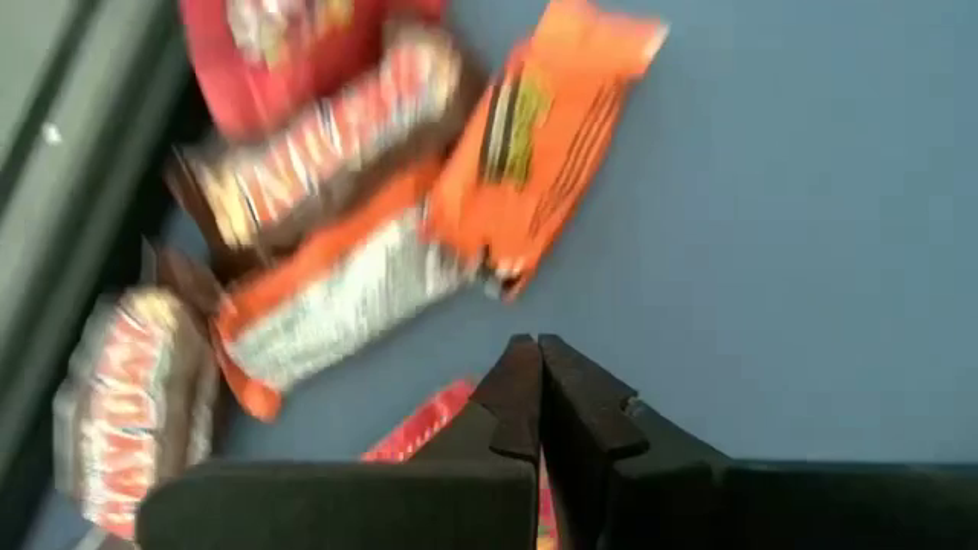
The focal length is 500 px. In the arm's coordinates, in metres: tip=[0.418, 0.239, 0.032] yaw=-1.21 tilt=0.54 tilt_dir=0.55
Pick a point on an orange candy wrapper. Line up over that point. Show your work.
Orange candy wrapper: pixel (524, 162)
Going straight down, the gripper lands at: (541, 367)
Gap right in the picture ≈ -0.002 m
Gap up in the picture ≈ 0.048 m
Picture right, in the arm's axes = (cos(yaw), sin(yaw)) = (cos(-1.21), sin(-1.21)) = (0.353, -0.936)
Picture up, in the arm's axes = (-sin(yaw), cos(yaw)) = (0.936, 0.353)
Move = gap right × picture right + gap up × picture up = -0.002 × (0.353, -0.936) + 0.048 × (0.936, 0.353) = (0.044, 0.019) m
New position = tip + move = (0.418, 0.239) + (0.044, 0.019) = (0.462, 0.258) m
Distance to move = √(0.044² + 0.019²) = 0.048 m
Already lined up (within 0.02 m)? 0.048 ≥ 0.02, so no
